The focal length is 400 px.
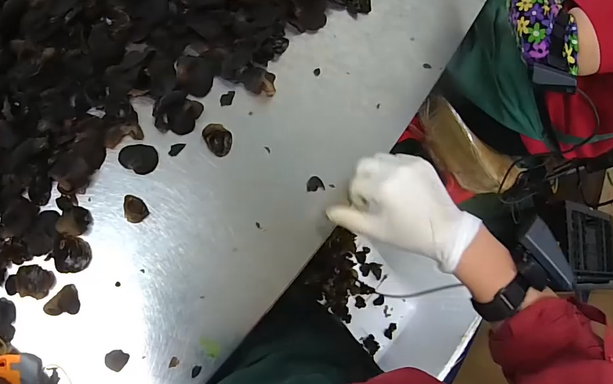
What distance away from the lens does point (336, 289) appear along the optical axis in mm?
1264

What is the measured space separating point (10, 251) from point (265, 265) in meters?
0.25

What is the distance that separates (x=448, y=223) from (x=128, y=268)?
0.975 feet

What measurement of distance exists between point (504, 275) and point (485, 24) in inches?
23.59

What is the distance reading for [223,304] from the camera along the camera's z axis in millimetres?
365

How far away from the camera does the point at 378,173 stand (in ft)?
1.24

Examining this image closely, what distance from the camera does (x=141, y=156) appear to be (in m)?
0.36

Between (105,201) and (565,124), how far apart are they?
0.76 m

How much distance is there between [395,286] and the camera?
4.483 ft

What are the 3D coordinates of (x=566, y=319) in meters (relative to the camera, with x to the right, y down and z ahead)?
(0.248, 0.100, 0.301)

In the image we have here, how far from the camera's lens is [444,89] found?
2.703ft

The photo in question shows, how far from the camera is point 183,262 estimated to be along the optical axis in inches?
14.09

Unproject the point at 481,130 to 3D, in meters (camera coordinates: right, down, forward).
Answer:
(0.395, -0.143, 0.833)

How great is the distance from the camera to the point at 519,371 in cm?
28.6

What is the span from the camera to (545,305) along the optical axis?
1.042 feet

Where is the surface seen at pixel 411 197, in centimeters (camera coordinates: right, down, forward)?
(9.5, 0.3, 35.6)
